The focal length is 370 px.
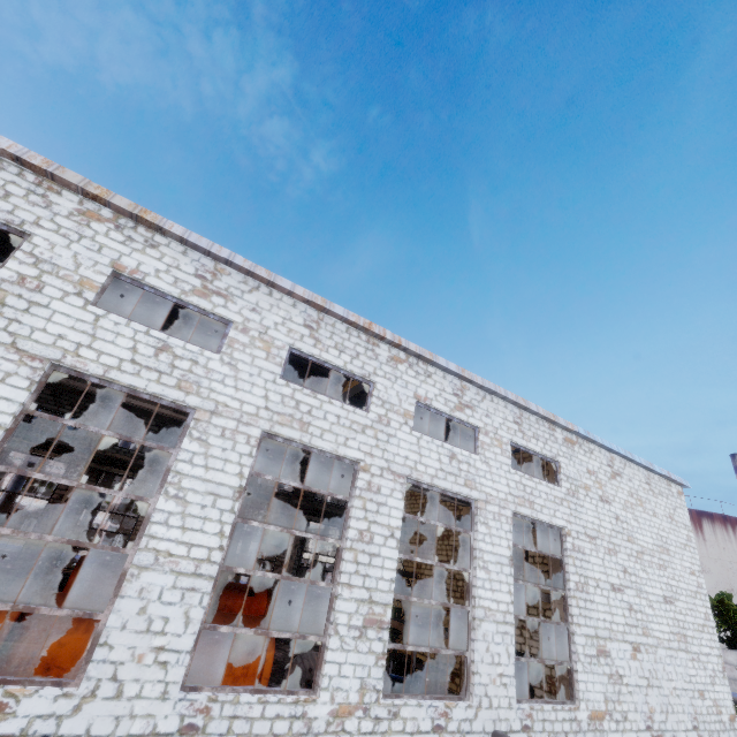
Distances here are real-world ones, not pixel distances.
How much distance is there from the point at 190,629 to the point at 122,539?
206ft

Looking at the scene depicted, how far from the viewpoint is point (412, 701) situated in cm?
886

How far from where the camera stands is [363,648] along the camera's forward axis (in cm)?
869

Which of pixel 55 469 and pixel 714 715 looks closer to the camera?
pixel 714 715

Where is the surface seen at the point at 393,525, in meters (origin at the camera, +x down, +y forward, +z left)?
(4.34, 10.18, -0.68)

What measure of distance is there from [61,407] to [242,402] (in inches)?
781

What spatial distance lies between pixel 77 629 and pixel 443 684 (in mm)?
15357

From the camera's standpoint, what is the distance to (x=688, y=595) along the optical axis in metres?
16.5

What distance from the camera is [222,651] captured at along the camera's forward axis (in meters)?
9.66

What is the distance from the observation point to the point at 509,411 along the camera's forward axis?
1446 centimetres

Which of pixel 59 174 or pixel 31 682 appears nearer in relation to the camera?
pixel 31 682

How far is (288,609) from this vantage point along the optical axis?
65.4ft

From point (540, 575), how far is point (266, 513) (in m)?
36.2

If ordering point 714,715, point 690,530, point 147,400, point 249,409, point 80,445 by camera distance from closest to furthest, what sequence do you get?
point 147,400 → point 249,409 → point 714,715 → point 690,530 → point 80,445

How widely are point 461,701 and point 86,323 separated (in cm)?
1298

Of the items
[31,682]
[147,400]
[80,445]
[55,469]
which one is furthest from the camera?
[55,469]

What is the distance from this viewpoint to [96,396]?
74.9 feet

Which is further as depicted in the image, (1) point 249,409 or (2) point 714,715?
(2) point 714,715

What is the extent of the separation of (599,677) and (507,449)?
776 cm

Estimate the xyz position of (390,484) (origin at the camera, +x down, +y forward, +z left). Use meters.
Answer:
(3.33, 10.59, -0.65)

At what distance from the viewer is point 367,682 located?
849 centimetres

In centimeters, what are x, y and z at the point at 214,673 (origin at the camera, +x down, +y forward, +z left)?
(775, 938, 391)

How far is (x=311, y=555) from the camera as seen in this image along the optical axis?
4038cm
